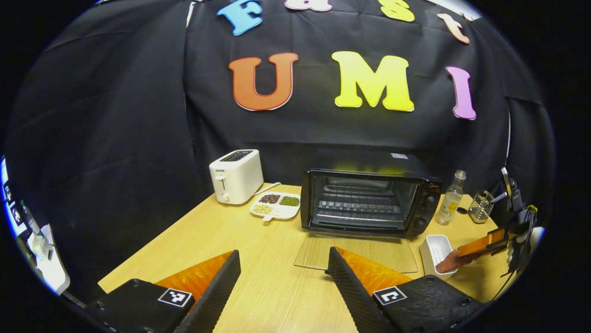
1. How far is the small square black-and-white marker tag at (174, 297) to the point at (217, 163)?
About 52.8 cm
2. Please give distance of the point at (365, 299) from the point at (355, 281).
About 2.1 cm
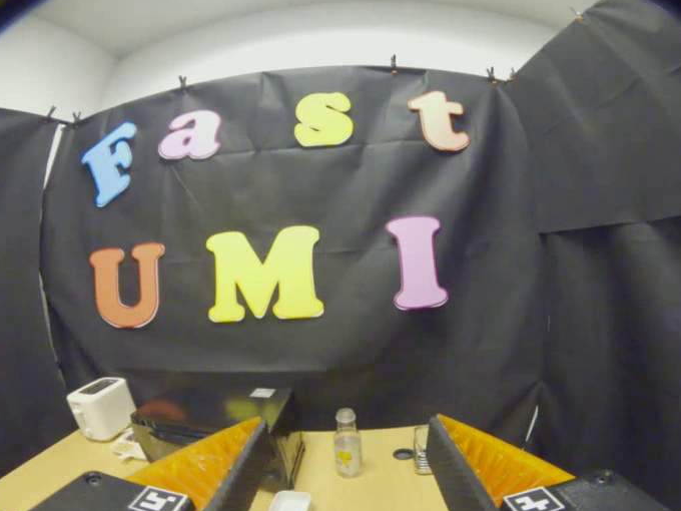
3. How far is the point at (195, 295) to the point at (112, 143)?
About 86.0 cm
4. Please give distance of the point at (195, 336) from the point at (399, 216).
About 76.3 cm
